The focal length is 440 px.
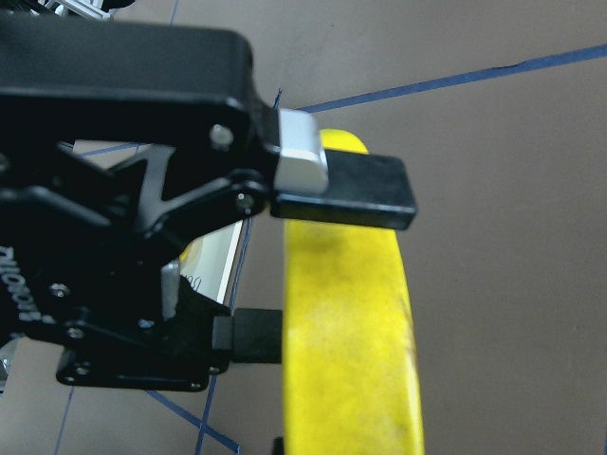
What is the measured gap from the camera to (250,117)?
96 mm

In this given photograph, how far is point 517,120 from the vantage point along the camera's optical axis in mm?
353

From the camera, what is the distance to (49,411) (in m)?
0.838

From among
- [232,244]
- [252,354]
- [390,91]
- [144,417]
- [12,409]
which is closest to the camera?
[252,354]

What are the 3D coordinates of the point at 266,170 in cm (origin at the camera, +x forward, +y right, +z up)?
(11.0, -1.0, 1.4)

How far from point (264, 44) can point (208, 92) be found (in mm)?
599

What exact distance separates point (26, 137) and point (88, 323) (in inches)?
2.89

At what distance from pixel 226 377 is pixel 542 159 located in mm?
401

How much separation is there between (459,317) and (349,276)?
245 mm

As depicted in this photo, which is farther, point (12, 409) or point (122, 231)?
point (12, 409)

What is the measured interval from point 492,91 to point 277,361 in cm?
30.5

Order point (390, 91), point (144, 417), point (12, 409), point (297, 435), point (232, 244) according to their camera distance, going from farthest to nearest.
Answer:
point (12, 409) > point (144, 417) > point (232, 244) > point (390, 91) > point (297, 435)

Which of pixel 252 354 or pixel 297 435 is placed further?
pixel 252 354

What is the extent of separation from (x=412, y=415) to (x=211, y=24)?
0.794m

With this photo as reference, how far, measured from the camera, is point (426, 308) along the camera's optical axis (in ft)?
1.206

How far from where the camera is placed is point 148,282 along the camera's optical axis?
0.137 metres

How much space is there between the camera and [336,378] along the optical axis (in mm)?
121

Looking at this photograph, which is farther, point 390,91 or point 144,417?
point 144,417

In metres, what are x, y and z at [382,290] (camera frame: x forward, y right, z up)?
(0.132, 0.024, -0.020)

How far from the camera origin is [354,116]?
479 mm

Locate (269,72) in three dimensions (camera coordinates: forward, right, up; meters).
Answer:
(0.610, -0.048, 0.214)

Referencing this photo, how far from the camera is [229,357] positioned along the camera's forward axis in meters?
0.191

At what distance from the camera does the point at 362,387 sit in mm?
120
